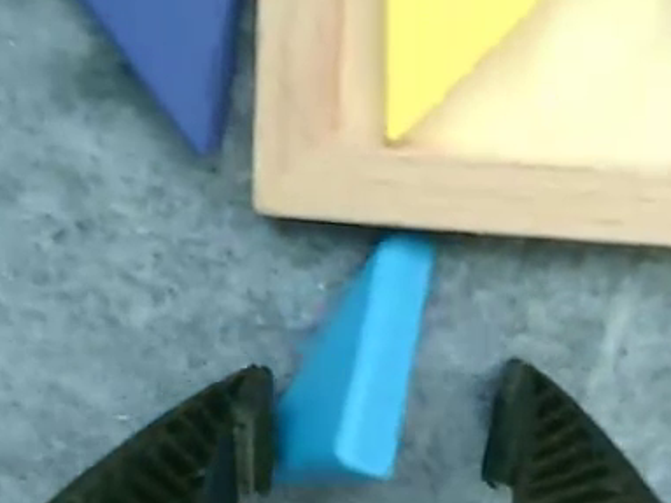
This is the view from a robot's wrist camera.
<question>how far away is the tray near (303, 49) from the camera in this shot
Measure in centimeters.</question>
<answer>Approx. 9.7 centimeters</answer>
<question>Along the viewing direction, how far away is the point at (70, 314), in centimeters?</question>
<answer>Approx. 12.2 centimeters</answer>
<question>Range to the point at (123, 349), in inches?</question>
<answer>Approx. 4.8 inches</answer>
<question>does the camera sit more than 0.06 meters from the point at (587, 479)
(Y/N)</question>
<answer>Y</answer>
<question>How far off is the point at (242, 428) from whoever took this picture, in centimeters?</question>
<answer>Approx. 10.6 centimeters</answer>
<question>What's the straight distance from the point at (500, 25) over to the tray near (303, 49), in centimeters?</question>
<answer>Approx. 2.4 centimeters</answer>
